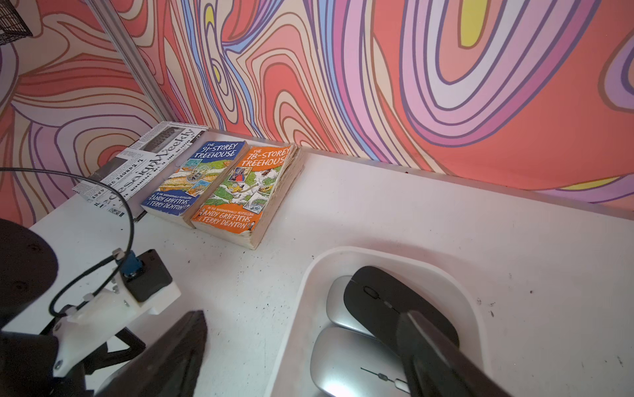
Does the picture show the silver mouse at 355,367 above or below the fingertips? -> below
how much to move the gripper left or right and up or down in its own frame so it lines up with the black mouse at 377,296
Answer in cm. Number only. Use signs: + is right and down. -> 7.2, 9.8
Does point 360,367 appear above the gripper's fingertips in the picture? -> no
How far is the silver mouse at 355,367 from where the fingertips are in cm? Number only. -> 16.5
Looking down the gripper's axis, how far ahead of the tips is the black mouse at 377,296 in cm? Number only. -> 9.9
